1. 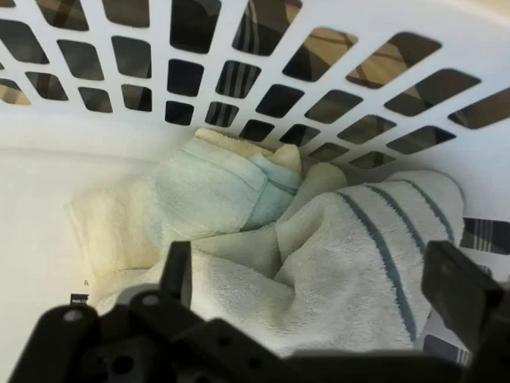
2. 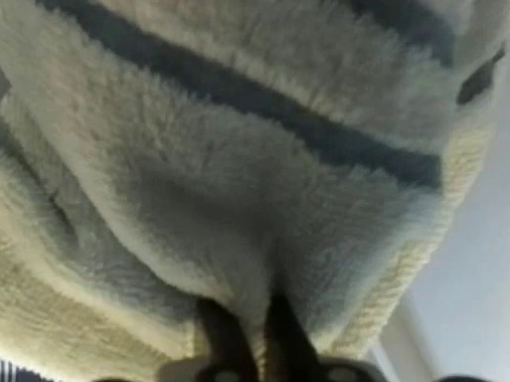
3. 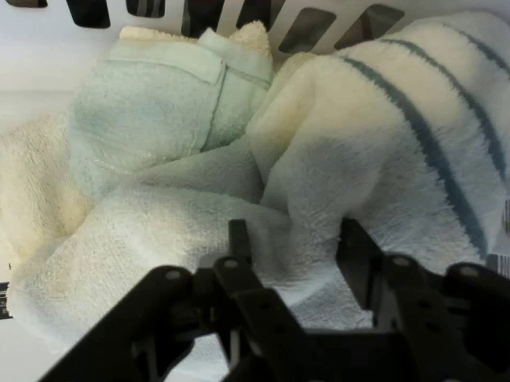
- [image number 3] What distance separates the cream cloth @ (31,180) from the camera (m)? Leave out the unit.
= 0.242
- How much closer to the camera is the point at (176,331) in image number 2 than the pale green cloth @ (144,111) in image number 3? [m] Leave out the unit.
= 0.059
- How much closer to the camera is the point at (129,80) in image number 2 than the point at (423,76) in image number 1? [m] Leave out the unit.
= 0.081
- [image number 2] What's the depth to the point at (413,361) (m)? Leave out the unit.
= 1.520
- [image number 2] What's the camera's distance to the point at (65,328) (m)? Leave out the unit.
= 0.158
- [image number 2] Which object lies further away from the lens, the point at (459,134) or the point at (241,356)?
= point at (459,134)
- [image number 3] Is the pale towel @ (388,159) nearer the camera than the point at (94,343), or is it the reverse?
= point at (94,343)
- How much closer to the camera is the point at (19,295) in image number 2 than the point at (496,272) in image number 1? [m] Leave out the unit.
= 0.147
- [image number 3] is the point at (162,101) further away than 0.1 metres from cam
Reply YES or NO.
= YES
